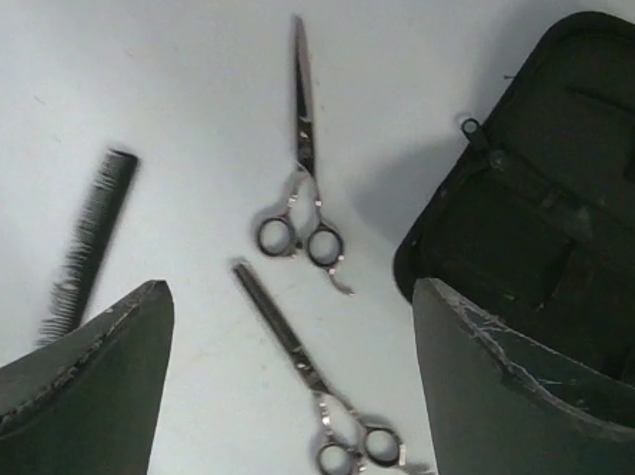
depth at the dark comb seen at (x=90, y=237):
40 cm.
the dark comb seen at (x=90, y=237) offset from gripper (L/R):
13 cm left.
